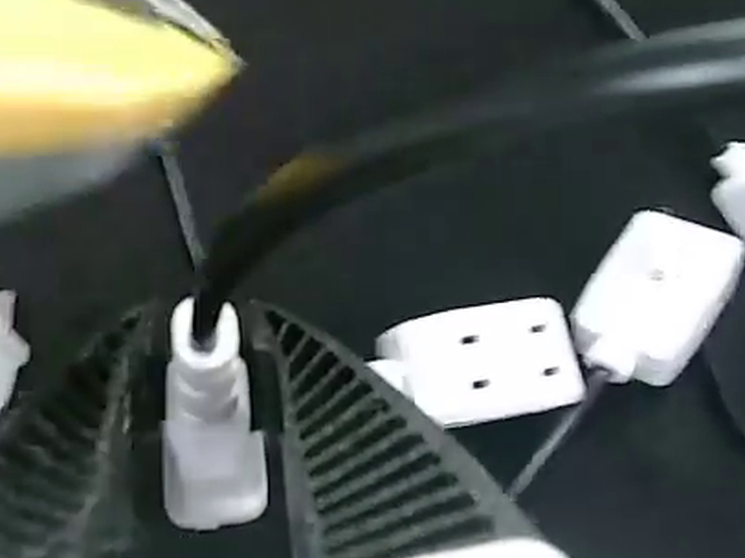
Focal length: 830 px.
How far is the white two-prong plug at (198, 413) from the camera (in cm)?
11.9
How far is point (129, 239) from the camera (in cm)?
22.8
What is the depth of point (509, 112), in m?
0.060
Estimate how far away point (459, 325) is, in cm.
22.1
